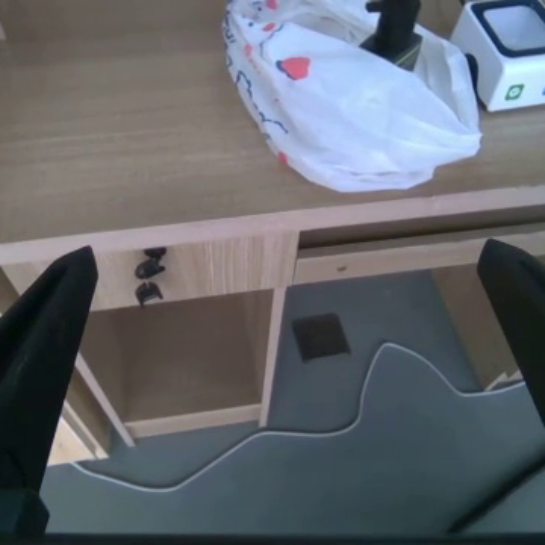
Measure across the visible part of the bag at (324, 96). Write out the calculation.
True size ≈ 23.6 cm
Opposite edges: (241, 96), (474, 96)
Size in the image = 474 - 241 = 233 px
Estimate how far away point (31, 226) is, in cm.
43.8
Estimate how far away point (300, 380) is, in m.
1.096
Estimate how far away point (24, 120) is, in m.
0.518
